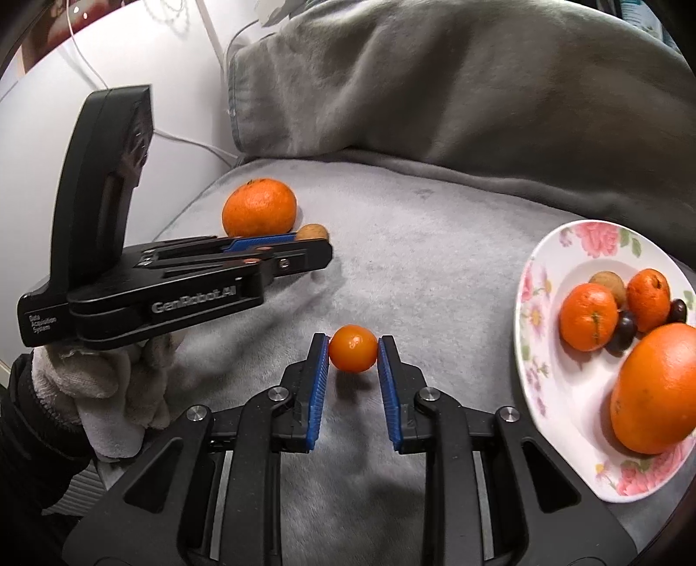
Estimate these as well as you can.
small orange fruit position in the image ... (353, 354)
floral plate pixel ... (537, 279)
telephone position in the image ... No telephone in view.
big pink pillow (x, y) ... Big pink pillow not visible.
